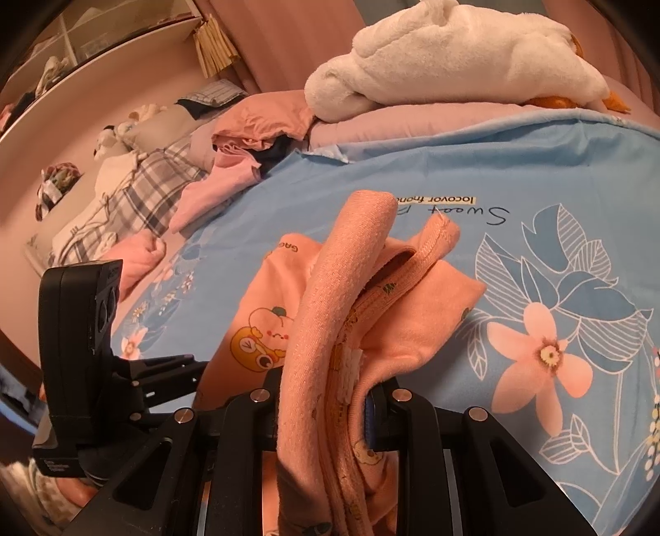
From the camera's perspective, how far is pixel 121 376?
11.9 cm

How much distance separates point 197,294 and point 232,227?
161 mm

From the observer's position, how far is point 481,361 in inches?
5.38

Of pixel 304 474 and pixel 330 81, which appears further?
pixel 330 81

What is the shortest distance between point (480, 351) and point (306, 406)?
0.128 metres

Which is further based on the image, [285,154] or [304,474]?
[285,154]

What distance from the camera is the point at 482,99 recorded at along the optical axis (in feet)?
0.876

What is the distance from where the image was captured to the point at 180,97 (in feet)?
3.146

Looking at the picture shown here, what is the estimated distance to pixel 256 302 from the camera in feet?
0.588

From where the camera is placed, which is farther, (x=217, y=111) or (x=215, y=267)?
(x=217, y=111)

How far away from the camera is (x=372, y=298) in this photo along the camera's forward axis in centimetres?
10.0

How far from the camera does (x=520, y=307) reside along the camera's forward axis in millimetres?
146

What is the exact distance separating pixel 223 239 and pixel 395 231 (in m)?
0.315

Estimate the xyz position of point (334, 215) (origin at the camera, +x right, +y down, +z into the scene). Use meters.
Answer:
(0.005, -0.089, 0.326)

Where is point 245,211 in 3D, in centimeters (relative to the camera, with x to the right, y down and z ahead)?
(-16.3, -13.8, 46.1)

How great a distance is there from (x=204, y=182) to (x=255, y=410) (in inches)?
25.76

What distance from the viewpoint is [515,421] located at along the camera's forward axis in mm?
101

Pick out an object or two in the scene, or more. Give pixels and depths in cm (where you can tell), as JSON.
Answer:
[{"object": "white plush toy", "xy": [453, 57]}, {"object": "pink quilt", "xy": [412, 123], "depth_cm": 32.8}, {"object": "plaid pillow", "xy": [123, 198], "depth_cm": 65.7}, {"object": "shelf", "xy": [83, 49]}]
